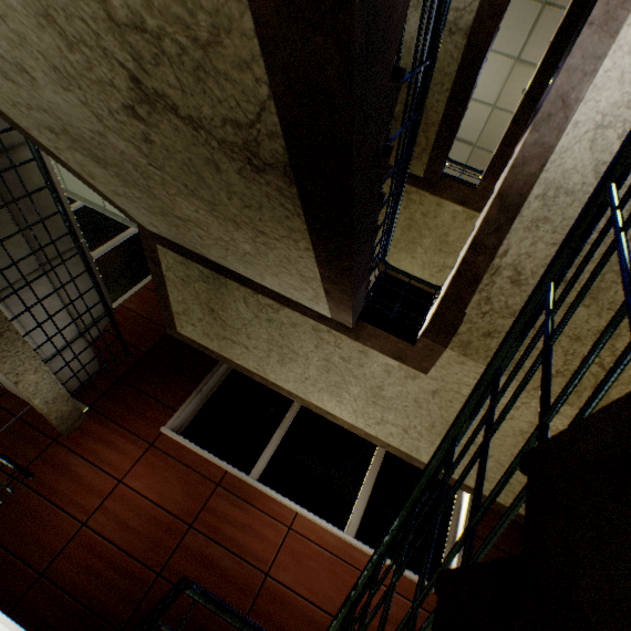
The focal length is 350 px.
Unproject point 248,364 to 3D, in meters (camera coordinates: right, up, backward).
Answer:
(-0.95, -0.71, -5.07)

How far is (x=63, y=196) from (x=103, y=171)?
52.9 inches

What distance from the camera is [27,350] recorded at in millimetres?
3380

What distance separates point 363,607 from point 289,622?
2975mm

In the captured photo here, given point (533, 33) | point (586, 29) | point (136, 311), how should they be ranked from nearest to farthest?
point (586, 29), point (136, 311), point (533, 33)

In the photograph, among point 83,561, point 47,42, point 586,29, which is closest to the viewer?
point 47,42

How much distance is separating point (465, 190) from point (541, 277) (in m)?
5.04

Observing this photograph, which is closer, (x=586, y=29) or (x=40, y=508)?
(x=586, y=29)

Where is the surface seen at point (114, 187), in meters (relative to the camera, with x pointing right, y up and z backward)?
(-1.56, 0.99, -2.81)

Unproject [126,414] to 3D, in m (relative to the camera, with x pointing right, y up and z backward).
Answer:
(-2.48, -1.31, -4.69)

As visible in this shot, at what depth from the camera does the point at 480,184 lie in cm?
541

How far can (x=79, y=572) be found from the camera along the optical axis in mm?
3603

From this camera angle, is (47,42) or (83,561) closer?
(47,42)

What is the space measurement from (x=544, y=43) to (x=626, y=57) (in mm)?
7513

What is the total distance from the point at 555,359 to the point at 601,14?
8.10 feet

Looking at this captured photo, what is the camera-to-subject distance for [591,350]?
2.45 ft

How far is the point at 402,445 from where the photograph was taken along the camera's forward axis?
15.1 ft

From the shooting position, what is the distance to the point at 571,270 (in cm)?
275

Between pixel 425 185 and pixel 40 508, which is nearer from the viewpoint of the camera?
pixel 40 508

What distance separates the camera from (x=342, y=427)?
17.0ft

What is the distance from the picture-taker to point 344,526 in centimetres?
437

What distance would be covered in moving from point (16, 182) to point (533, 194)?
4.20 metres

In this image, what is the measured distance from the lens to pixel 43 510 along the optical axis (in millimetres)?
3898
